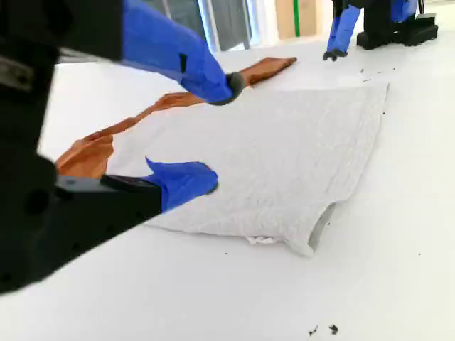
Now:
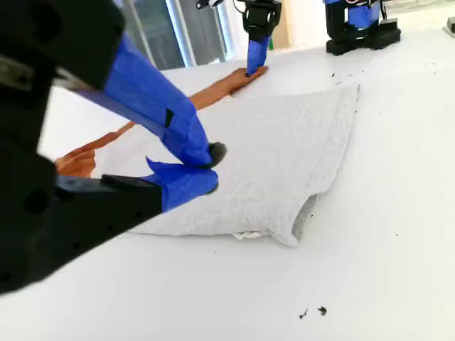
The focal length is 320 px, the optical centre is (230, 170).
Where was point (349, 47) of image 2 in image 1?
[381, 41]
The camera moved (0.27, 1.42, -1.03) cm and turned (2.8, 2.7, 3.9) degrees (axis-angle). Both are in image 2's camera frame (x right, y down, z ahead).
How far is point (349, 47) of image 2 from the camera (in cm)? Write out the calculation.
Match in image 1: (381, 41)
Lens distortion: small
With the camera's turn undone = (381, 41) rotated by (-2.8, -2.7, -3.9) degrees = (352, 52)
Shift in y = 52 - 47 = 5 px, too small to triangulate
Depth by eye ~ 63.6 cm
